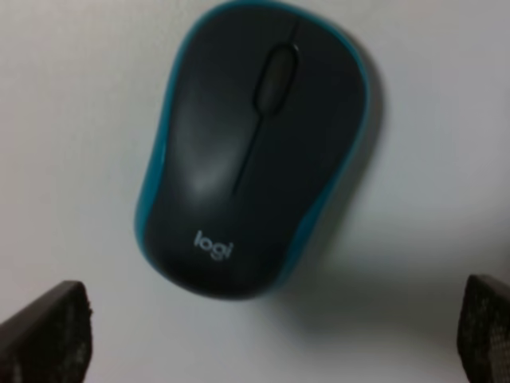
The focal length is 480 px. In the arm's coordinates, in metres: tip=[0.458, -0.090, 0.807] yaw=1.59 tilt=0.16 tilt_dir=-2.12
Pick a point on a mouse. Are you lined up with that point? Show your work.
Mouse: at (260, 129)
Going straight down, the gripper lands at: (272, 276)
Gap right in the image: about -0.004 m
Gap up in the image: about 0.041 m
Image right, in the arm's axes = (cos(yaw), sin(yaw)) = (cos(1.59), sin(1.59)) = (-0.019, 1.000)
Image up, in the arm's axes = (-sin(yaw), cos(yaw)) = (-1.000, -0.019)
Move = gap right * image right + gap up * image up = -0.004 * (-0.019, 1.000) + 0.041 * (-1.000, -0.019) = (-0.041, -0.005) m
Target = tip + move = (0.458, -0.090) + (-0.041, -0.005) = (0.417, -0.095) m
Distance to move = sqrt((-0.041)^2 + (-0.005)^2) = 0.041 m
Lined up (within 0.02 m)? 0.041 >= 0.02, so no
